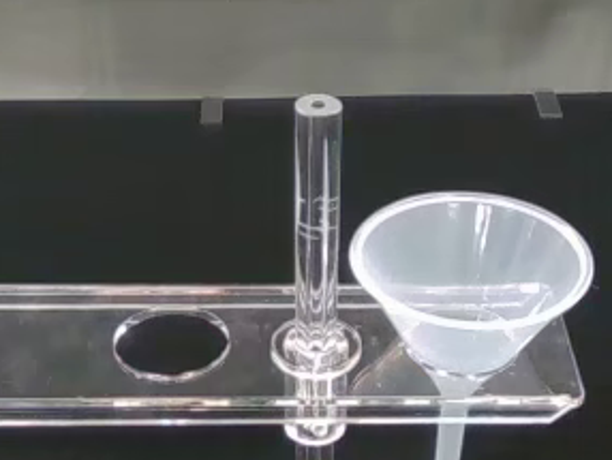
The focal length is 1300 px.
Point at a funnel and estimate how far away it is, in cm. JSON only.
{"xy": [471, 274], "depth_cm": 51.7}
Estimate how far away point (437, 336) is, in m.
0.47
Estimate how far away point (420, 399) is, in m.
0.48
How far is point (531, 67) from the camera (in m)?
1.22
